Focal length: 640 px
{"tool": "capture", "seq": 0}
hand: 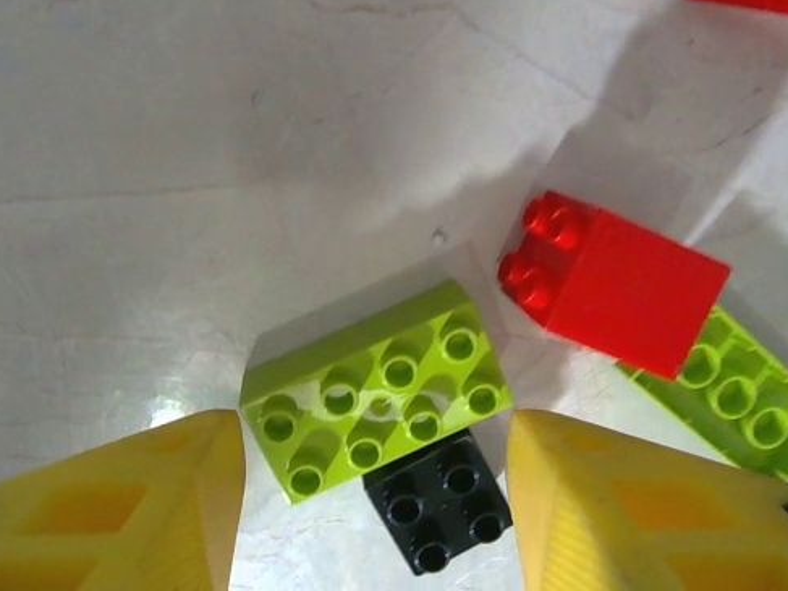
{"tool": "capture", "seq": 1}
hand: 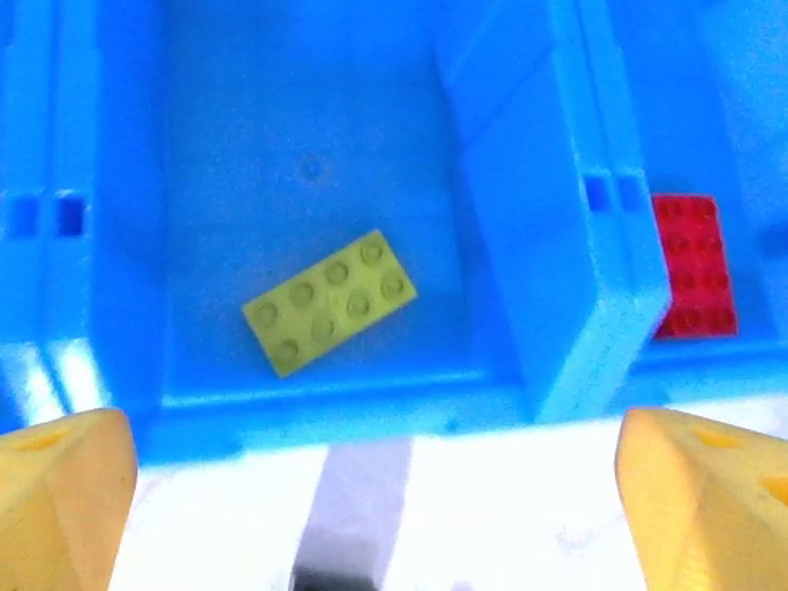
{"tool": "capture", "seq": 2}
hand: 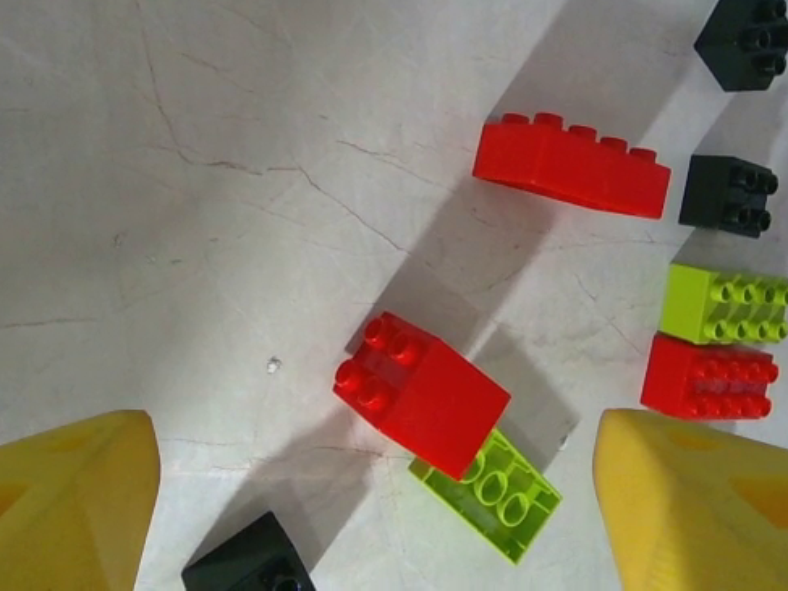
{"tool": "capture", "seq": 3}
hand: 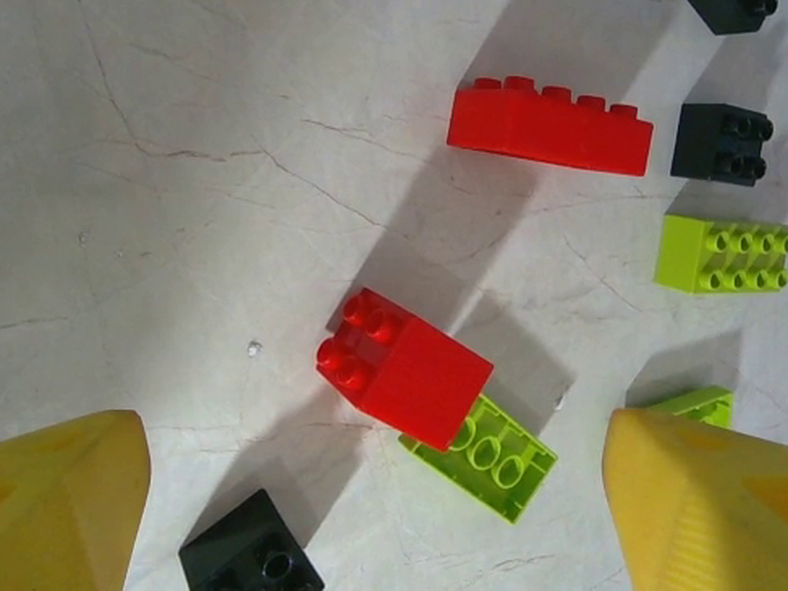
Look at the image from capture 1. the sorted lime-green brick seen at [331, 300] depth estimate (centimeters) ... 25
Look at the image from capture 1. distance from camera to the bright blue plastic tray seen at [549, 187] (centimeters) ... 20
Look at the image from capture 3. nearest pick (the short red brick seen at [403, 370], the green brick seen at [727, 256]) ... short red brick
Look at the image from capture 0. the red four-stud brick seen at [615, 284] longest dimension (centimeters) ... 5
